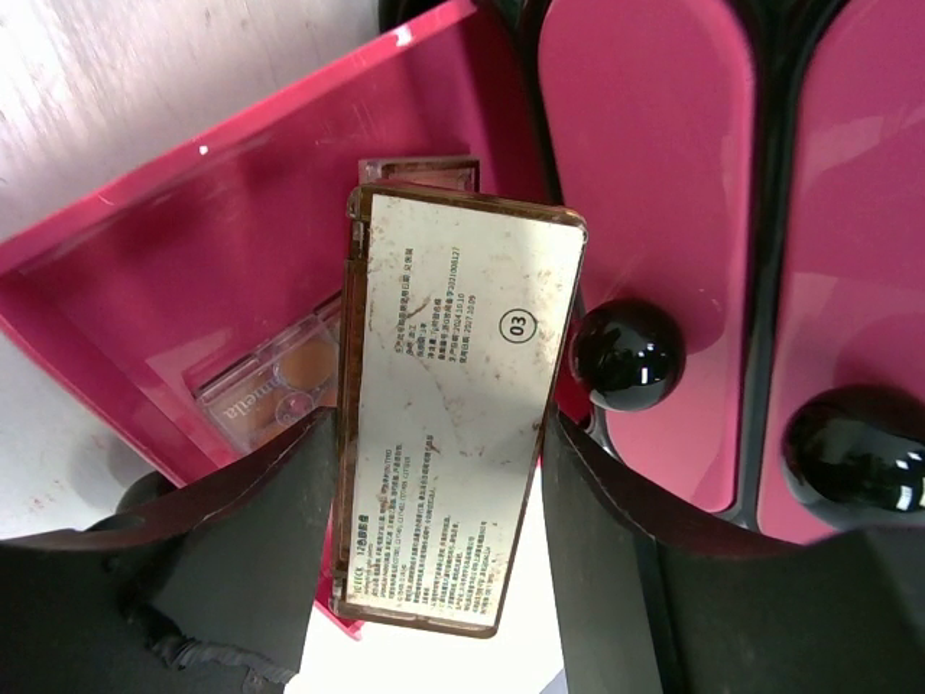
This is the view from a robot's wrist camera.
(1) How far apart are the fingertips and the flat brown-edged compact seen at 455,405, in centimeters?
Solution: 1.5
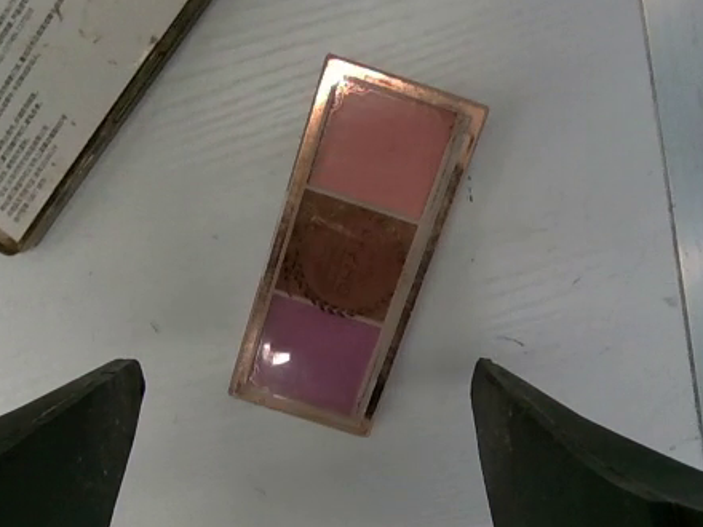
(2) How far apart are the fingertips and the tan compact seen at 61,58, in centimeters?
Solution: 10.9
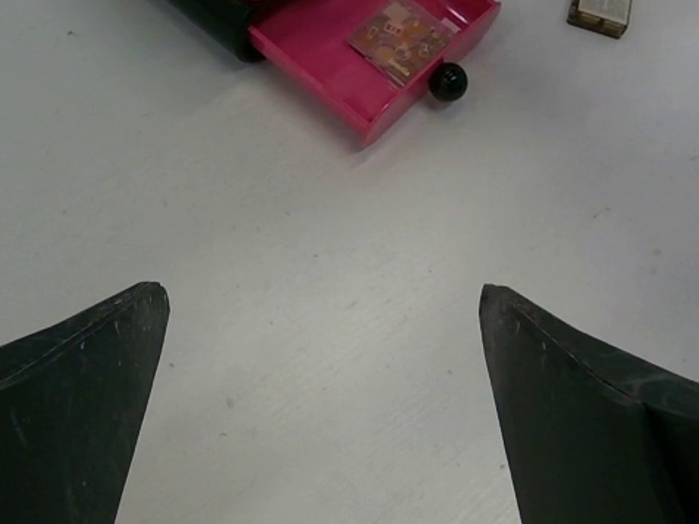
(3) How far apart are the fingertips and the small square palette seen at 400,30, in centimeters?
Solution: 38.3
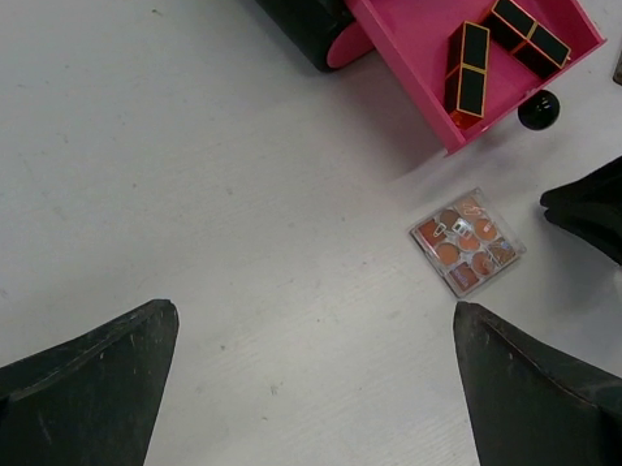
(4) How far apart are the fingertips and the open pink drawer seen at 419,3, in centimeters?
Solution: 32.8
